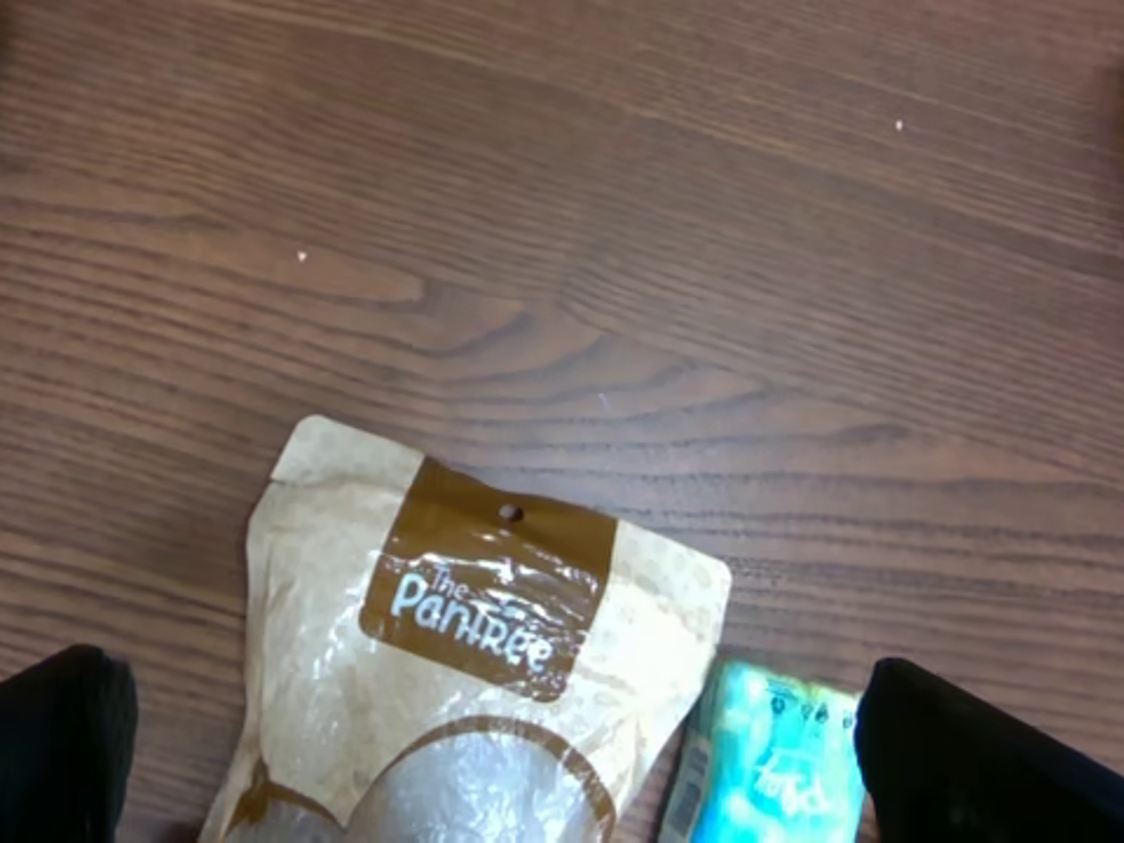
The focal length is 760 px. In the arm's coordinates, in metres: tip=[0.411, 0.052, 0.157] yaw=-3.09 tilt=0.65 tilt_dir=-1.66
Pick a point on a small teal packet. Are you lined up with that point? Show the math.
Small teal packet: at (771, 787)
Spot straight below the gripper: (439, 618)
Error right in the image ≈ 0.102 m
Error up in the image ≈ -0.050 m
Image right, in the arm's axes = (cos(yaw), sin(yaw)) = (cos(-3.09), sin(-3.09)) = (-0.999, -0.052)
Image up, in the arm's axes = (-sin(yaw), cos(yaw)) = (0.052, -0.999)
Move = error right * image right + error up * image up = 0.102 * (-0.999, -0.052) + (-0.050) * (0.052, -0.999) = (-0.104, 0.045) m
Goal = tip + move = (0.411, 0.052) + (-0.104, 0.045) = (0.307, 0.097) m
Distance to move = sqrt((-0.104)^2 + 0.045^2) = 0.113 m
Lined up (within 0.02 m)? 0.113 >= 0.02, so no
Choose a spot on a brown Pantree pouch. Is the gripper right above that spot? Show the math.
Brown Pantree pouch: at (483, 628)
Spot straight below the gripper: (439, 618)
Error right in the image ≈ 0.014 m
Error up in the image ≈ -0.003 m
Image right, in the arm's axes = (cos(yaw), sin(yaw)) = (cos(-3.09), sin(-3.09)) = (-0.999, -0.052)
Image up, in the arm's axes = (-sin(yaw), cos(yaw)) = (0.052, -0.999)
Move = error right * image right + error up * image up = 0.014 * (-0.999, -0.052) + (-0.003) * (0.052, -0.999) = (-0.014, 0.002) m
Goal = tip + move = (0.411, 0.052) + (-0.014, 0.002) = (0.397, 0.054) m
Distance to move = sqrt((-0.014)^2 + 0.002^2) = 0.014 m
Lined up (within 0.02 m)? 0.014 < 0.02, so yes
